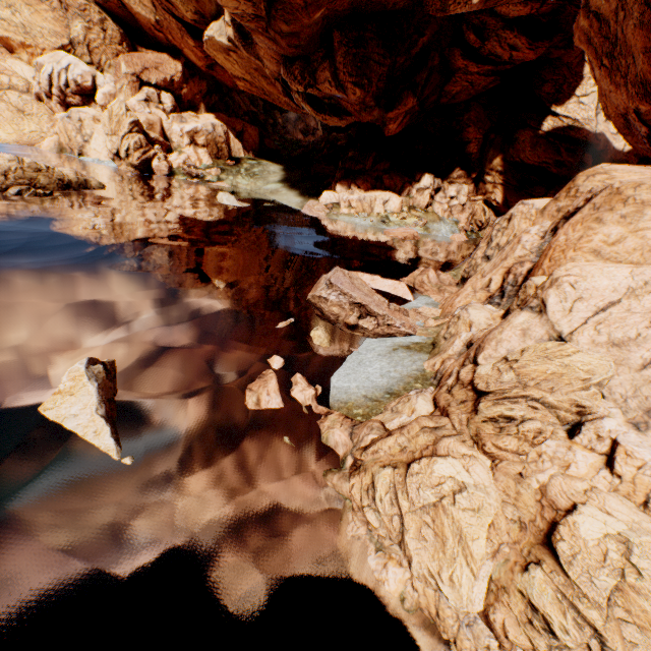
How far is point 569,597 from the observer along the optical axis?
16.0 feet

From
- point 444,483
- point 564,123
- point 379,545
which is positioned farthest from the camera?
point 564,123

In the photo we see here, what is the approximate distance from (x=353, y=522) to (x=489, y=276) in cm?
1301

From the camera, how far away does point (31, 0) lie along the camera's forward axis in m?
52.1

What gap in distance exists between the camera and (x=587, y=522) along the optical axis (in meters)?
5.44

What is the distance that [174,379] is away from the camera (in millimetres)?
10430

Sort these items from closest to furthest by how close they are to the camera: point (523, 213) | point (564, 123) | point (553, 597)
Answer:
point (553, 597) → point (523, 213) → point (564, 123)

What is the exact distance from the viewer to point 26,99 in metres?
53.8

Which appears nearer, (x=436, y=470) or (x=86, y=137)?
(x=436, y=470)

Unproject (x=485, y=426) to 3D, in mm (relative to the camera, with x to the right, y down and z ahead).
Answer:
(3397, 2146, 6902)

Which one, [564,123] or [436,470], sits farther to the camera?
[564,123]

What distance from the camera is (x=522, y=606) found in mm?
5016

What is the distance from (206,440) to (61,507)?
3.06 m

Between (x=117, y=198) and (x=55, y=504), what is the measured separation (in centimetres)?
3177

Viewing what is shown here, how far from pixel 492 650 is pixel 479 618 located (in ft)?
1.50

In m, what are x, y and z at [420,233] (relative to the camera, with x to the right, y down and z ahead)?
(11.96, -11.58, 40.94)

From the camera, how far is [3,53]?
2159 inches

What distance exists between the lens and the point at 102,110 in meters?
50.2

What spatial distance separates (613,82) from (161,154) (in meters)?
50.6

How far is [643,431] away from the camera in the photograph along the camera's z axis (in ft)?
20.5

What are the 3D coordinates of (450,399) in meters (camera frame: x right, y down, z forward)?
(3.18, 1.88, 8.31)

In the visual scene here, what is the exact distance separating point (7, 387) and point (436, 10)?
4078 cm

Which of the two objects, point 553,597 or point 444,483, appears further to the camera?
point 444,483
